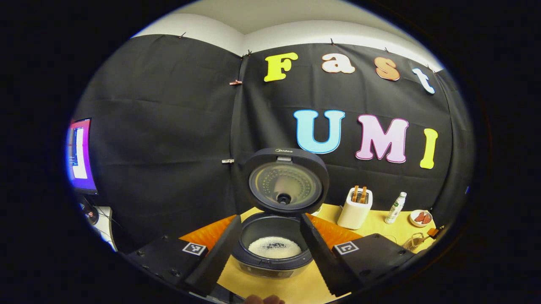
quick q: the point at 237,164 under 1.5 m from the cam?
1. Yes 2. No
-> 1. Yes
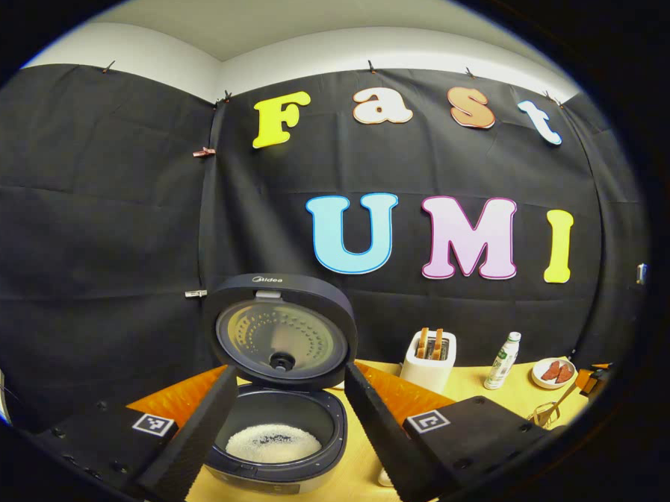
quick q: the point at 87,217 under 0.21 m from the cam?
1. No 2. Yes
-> 1. No
